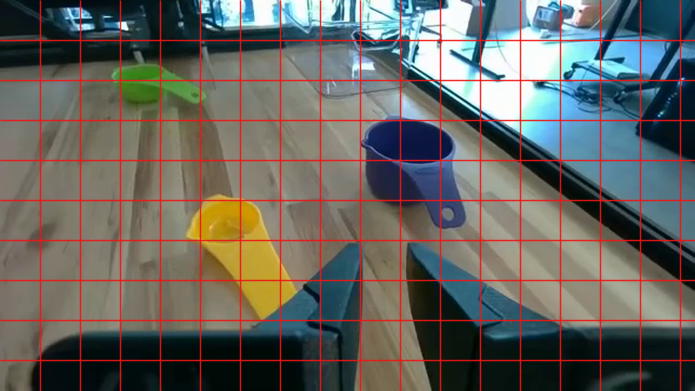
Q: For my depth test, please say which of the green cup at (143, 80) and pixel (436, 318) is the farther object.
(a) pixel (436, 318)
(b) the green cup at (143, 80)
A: b
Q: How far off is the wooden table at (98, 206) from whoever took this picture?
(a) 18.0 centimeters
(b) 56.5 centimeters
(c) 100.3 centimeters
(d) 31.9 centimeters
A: d
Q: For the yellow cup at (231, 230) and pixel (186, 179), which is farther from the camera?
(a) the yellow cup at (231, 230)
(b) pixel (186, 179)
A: b
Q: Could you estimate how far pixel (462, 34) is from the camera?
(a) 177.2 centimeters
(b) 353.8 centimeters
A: b
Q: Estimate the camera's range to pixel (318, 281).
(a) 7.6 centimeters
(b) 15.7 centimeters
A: a
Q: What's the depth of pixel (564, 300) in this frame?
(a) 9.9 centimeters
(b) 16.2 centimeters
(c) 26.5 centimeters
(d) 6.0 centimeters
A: c
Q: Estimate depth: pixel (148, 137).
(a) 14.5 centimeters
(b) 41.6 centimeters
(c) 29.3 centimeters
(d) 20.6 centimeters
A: b
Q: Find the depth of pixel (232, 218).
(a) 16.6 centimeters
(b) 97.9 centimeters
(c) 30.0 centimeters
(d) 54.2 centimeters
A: c
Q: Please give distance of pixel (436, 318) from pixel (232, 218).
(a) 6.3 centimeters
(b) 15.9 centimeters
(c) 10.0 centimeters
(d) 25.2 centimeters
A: d
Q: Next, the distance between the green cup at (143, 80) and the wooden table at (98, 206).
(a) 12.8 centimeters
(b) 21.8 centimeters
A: b
